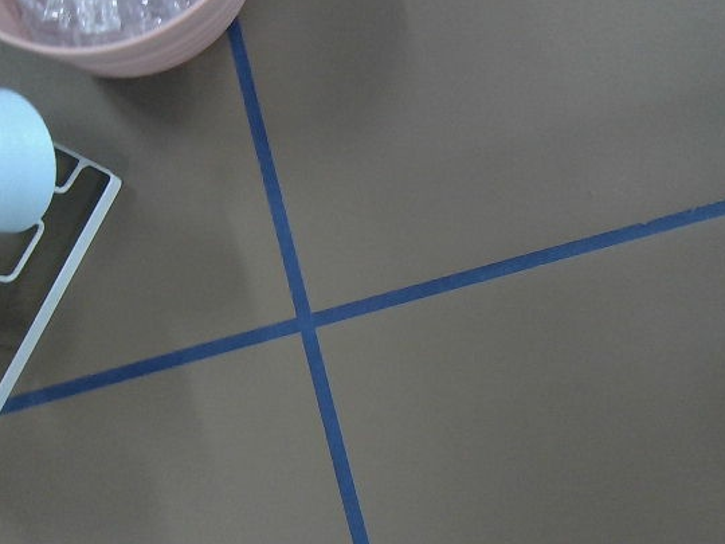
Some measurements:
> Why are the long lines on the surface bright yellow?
They're blue, not yellow.
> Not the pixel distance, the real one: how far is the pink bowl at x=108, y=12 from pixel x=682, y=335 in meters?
~0.422 m.
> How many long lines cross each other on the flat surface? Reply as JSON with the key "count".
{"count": 2}
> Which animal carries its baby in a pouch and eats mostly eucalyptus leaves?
The koala.
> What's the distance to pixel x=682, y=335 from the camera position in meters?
~0.398 m.
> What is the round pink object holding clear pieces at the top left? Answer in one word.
Bowl
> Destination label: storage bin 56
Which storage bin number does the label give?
The label gives storage bin 56.
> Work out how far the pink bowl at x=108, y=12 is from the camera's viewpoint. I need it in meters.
~0.405 m.
